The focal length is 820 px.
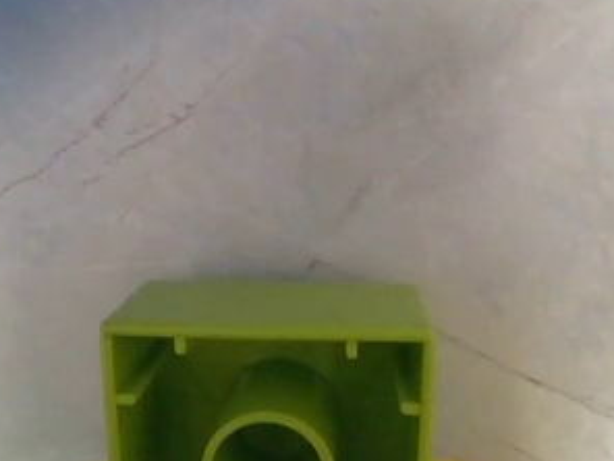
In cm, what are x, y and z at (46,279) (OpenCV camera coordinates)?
(-3.3, 0.6, 10.1)

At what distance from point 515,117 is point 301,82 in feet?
0.081

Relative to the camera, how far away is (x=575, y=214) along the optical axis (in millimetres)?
95

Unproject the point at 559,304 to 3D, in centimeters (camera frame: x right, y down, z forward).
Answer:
(2.9, 0.8, 9.7)

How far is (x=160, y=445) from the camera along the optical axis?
9.0 cm

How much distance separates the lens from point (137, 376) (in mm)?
83

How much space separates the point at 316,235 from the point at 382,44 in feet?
0.077

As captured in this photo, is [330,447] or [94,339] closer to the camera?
[330,447]

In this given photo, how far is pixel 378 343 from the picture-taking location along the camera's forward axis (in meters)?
0.088

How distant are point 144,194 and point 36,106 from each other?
0.017 metres

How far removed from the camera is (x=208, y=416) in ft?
0.299

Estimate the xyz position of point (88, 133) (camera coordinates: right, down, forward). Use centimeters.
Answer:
(-2.7, -1.2, 9.8)

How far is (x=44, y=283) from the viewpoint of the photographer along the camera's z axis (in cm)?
10.1

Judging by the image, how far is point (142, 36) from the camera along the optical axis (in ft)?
0.312

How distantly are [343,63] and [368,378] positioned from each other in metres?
0.036

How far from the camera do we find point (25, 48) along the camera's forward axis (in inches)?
3.79

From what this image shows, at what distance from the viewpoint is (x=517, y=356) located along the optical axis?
98mm

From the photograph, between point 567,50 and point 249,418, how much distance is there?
53 mm

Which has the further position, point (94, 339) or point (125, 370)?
point (94, 339)

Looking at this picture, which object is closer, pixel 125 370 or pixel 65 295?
pixel 125 370
